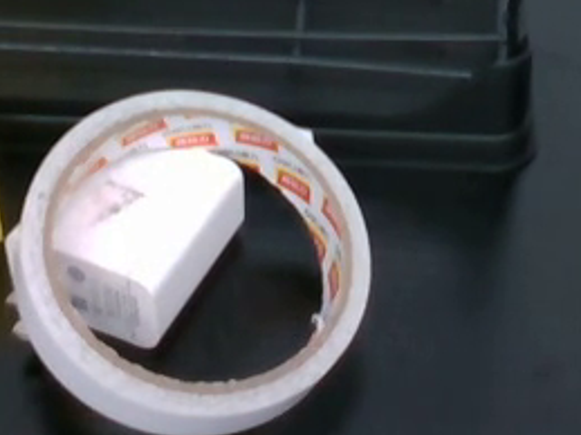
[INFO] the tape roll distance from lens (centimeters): 33.9
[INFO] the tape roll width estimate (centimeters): 9.5
